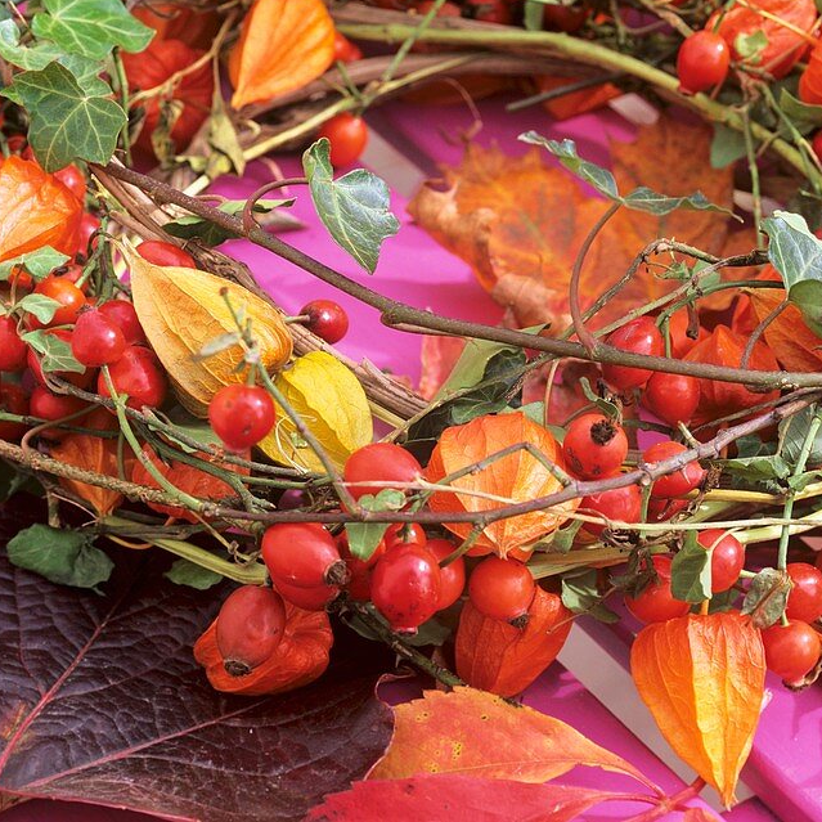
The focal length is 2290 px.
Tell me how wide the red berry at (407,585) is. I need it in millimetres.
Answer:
20 millimetres
